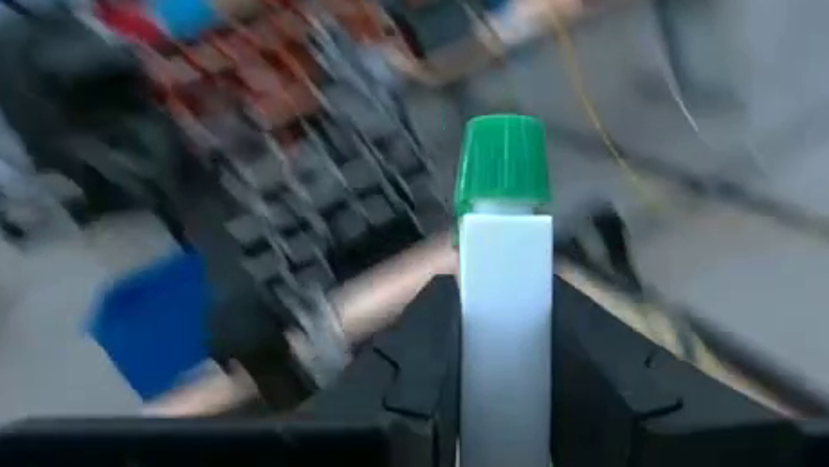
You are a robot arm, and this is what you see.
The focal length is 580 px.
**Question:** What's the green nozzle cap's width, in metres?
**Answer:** 0.015

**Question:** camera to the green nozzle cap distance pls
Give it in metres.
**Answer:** 0.093

